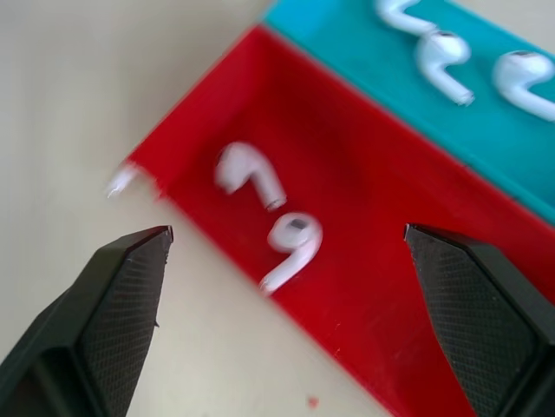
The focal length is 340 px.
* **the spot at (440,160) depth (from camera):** 17.6 cm
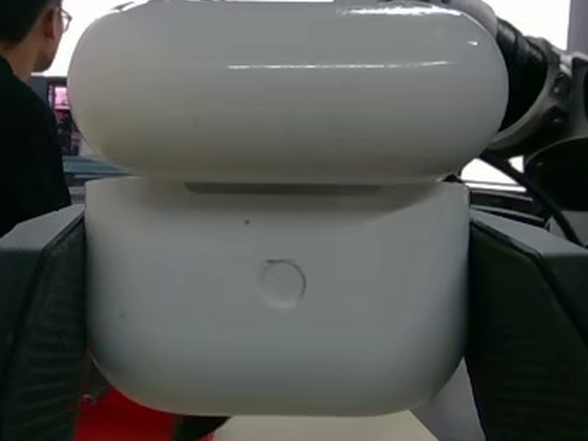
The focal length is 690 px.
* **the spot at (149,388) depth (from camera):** 8.8 cm
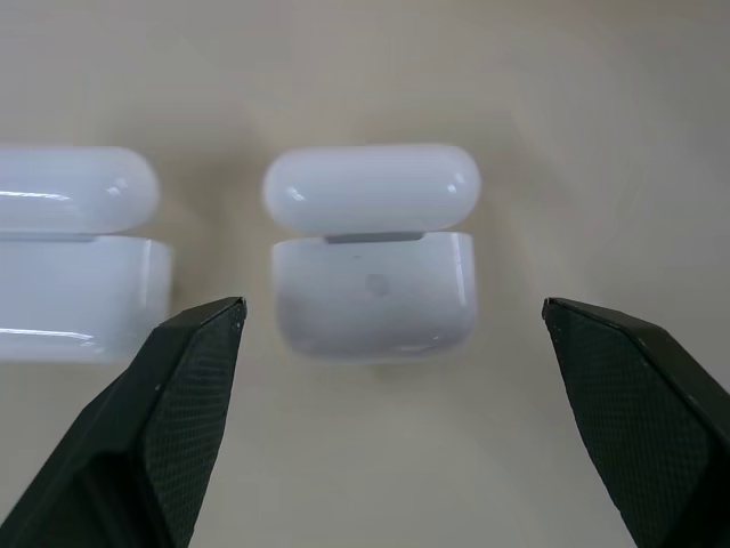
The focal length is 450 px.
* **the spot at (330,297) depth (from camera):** 9.7 cm
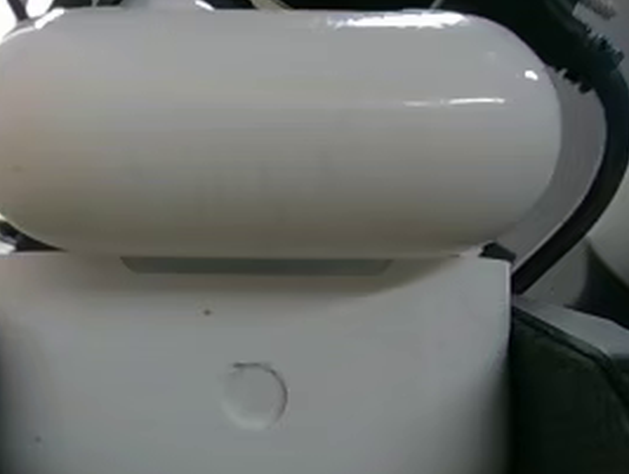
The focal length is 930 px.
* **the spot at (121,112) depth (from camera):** 7.7 cm
